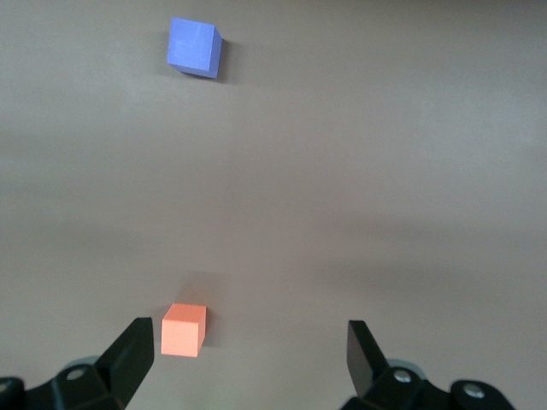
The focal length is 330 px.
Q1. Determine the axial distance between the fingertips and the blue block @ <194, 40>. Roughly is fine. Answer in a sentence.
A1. The fingertips would come level with the blue block @ <194, 40> after a forward move of 0.32m.

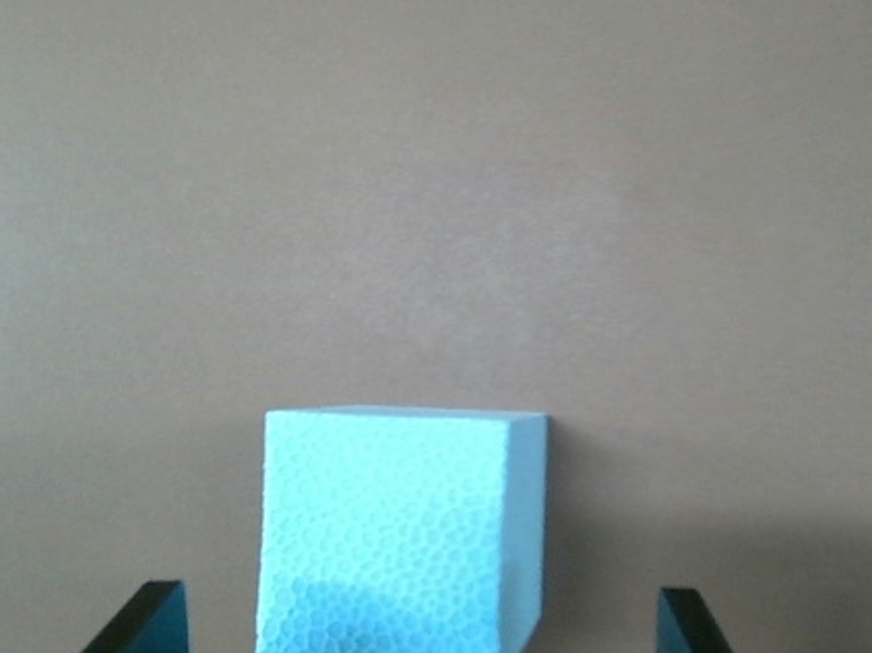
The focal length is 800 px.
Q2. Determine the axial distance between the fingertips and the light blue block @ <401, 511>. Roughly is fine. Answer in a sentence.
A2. The fingertips would come level with the light blue block @ <401, 511> after a forward move of 0.02m.

